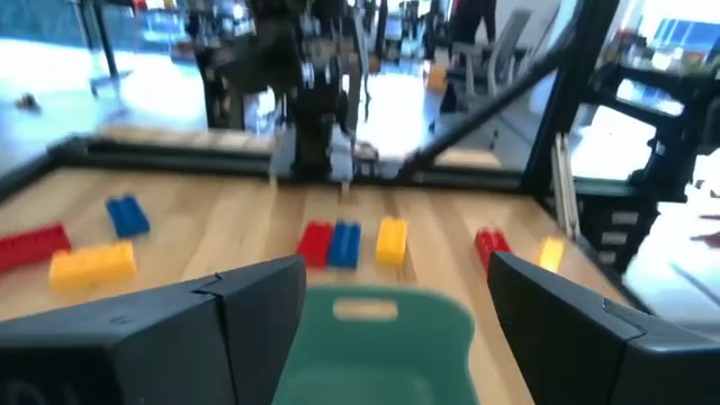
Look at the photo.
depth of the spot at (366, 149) About 59.9 centimetres
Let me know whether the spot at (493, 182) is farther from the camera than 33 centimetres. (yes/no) Yes
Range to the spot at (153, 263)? About 37.5 centimetres
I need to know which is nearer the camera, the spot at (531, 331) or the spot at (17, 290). The spot at (531, 331)
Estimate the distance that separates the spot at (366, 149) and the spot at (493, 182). About 21.6 centimetres
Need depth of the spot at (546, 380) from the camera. About 7.9 centimetres
